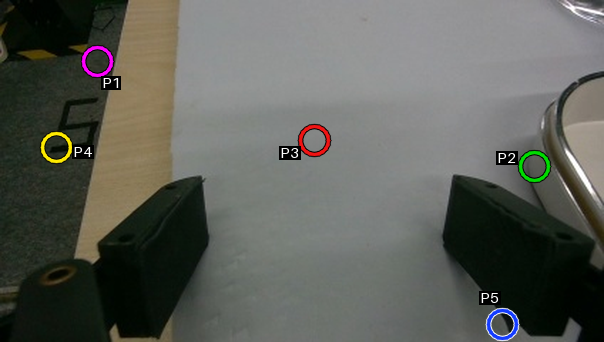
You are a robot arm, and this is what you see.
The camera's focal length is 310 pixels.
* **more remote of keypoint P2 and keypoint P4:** Keypoint P4.
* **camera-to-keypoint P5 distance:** 3.4 in.
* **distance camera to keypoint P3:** 4.9 in.
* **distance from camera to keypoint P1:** 41.5 in.
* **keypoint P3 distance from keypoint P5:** 3.3 in.
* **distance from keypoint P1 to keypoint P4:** 13.8 in.
